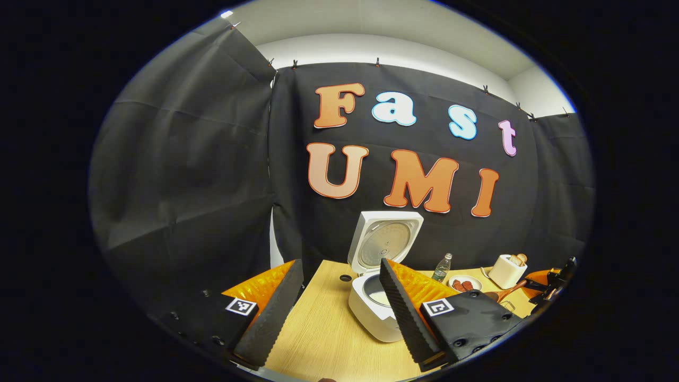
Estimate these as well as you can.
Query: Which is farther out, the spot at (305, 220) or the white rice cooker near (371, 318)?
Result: the spot at (305, 220)
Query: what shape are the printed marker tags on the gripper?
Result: The marker tags are square.
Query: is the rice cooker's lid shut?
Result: No, the rice cooker's lid is open.
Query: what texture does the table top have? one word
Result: woodgrain
